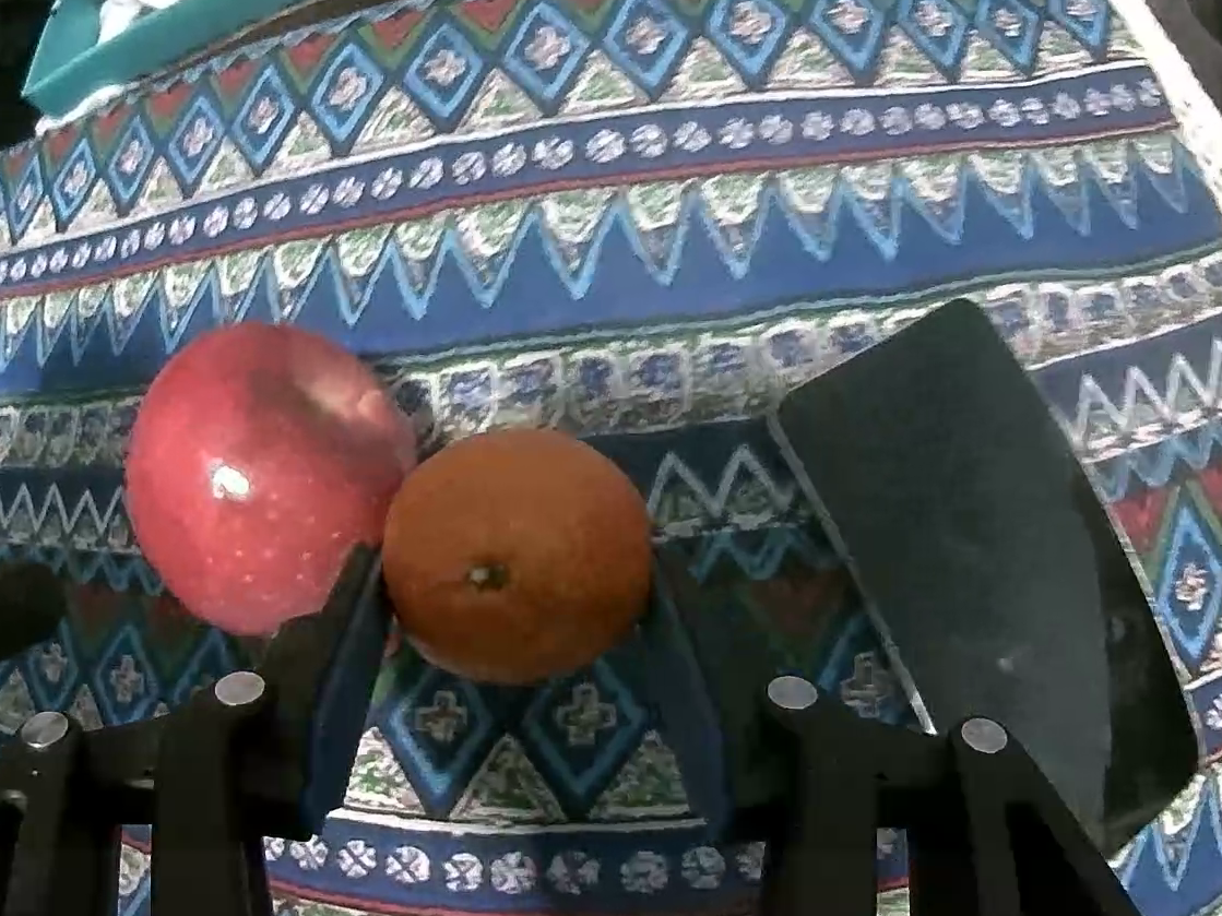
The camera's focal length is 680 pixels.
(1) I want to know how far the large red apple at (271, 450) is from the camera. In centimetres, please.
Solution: 13.2 centimetres
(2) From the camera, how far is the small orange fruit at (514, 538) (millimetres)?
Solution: 94 millimetres
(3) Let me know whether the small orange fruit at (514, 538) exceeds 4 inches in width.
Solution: no
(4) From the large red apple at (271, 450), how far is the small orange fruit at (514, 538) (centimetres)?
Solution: 6.4 centimetres
